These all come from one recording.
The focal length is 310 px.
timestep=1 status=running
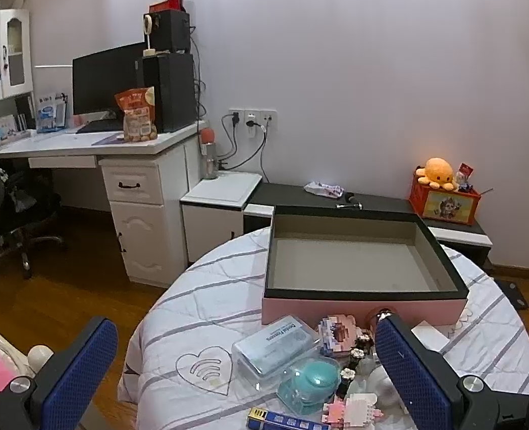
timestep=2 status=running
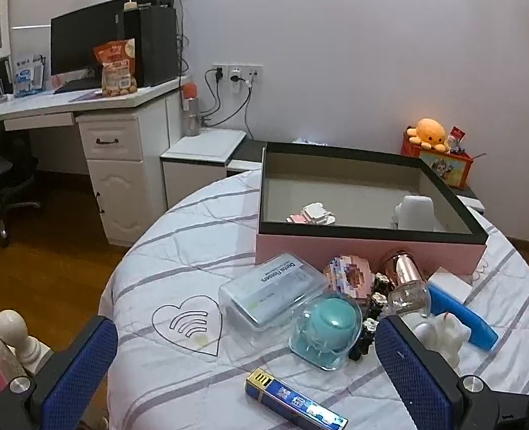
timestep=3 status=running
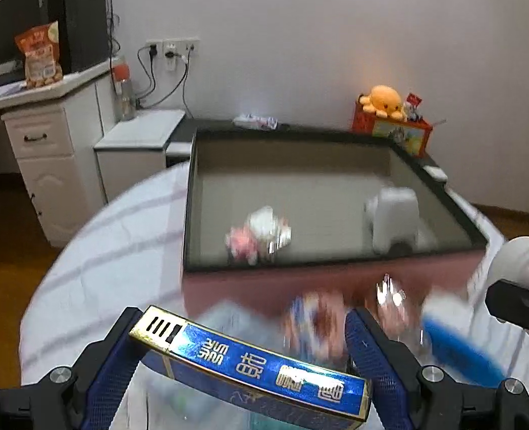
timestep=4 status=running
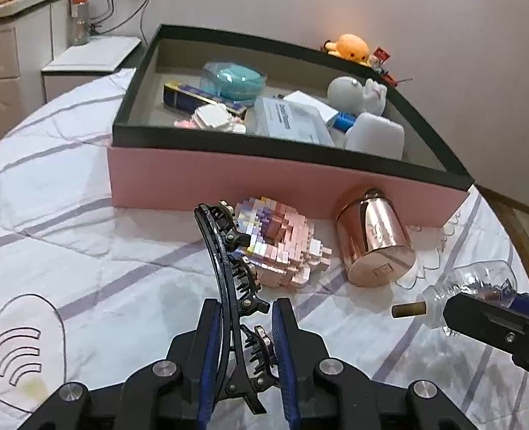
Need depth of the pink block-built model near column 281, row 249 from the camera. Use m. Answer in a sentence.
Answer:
In camera coordinates, the pink block-built model near column 281, row 249 has a depth of 0.17 m.
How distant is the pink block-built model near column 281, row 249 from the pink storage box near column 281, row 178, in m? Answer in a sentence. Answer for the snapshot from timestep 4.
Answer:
From the pink storage box near column 281, row 178 to the pink block-built model near column 281, row 249 it is 0.05 m.
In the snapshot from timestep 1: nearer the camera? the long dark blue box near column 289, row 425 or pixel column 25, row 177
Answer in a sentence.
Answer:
Out of the long dark blue box near column 289, row 425 and pixel column 25, row 177, closest to the camera is the long dark blue box near column 289, row 425.
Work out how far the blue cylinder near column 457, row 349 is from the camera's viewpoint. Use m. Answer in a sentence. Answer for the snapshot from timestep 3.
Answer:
Measured from the camera, the blue cylinder near column 457, row 349 is 0.20 m away.
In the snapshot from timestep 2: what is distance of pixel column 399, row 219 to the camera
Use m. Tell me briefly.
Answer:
The scene depth at pixel column 399, row 219 is 0.39 m.
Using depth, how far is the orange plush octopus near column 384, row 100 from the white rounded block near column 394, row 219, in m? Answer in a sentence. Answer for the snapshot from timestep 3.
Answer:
The direct distance between the orange plush octopus near column 384, row 100 and the white rounded block near column 394, row 219 works out to 1.08 m.
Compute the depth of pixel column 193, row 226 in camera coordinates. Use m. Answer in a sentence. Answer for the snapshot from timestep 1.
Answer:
The camera sees pixel column 193, row 226 at a depth of 1.45 m.
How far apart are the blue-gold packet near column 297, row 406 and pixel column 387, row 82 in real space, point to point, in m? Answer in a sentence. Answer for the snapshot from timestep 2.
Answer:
The 3D distance between the blue-gold packet near column 297, row 406 and pixel column 387, row 82 comes to 1.48 m.
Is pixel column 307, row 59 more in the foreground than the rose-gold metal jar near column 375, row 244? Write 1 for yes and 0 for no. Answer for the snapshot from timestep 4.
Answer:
0
